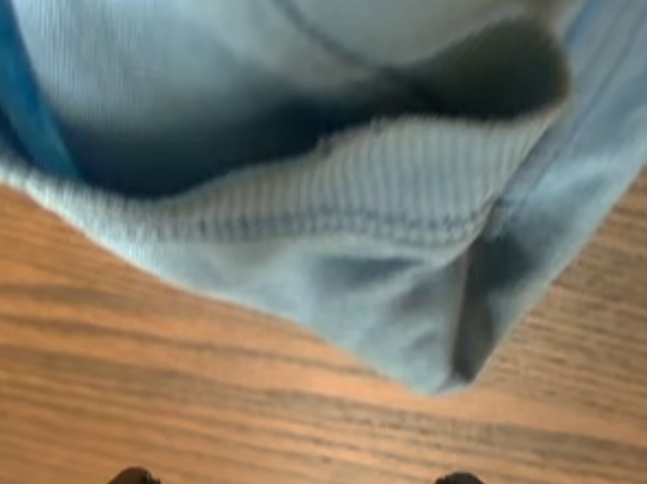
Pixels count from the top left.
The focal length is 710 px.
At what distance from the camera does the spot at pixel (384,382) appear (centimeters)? Approx. 15.7 cm
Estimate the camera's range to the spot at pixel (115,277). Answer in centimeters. Approx. 15.9 cm
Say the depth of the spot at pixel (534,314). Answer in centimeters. Approx. 13.6 cm
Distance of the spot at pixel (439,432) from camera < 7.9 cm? No
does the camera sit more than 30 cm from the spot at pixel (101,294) No
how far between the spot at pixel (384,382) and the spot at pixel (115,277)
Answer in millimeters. Approx. 65 mm
